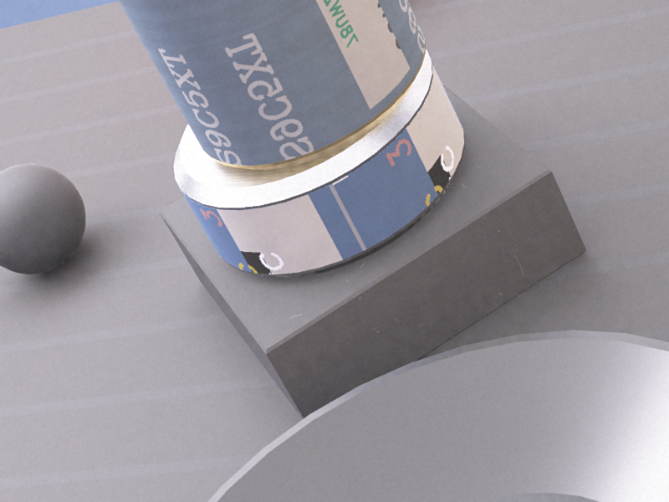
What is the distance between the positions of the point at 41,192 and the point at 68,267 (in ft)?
0.111

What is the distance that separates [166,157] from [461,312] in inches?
7.75

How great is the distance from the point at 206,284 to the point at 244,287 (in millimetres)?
50

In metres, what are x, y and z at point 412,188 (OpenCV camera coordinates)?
(0.023, -0.018, 0.550)

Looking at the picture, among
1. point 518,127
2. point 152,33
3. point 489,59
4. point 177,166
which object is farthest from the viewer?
point 489,59

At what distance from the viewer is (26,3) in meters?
3.077

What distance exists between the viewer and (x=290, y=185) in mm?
540

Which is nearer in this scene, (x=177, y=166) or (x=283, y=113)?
(x=283, y=113)

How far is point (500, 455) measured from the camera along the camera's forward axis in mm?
504

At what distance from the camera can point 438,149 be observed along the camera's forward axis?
1.825 feet

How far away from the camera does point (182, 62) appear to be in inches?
20.72

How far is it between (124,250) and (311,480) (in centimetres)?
19.2

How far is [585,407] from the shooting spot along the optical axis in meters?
0.496

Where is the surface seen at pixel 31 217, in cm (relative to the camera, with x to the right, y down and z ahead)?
(-10.6, -1.2, 66.7)

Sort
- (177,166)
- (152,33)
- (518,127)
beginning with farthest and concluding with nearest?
(518,127), (177,166), (152,33)

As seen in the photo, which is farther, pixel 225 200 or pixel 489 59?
pixel 489 59

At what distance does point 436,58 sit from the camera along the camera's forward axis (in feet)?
2.282

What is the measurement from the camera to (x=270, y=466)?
0.518 m

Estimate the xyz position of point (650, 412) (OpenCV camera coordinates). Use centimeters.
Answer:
(8.0, 4.1, 48.3)

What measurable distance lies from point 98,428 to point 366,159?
0.443 ft

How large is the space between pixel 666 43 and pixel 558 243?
0.111 meters

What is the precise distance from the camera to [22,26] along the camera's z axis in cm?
87.4

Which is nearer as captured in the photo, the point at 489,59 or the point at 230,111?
the point at 230,111
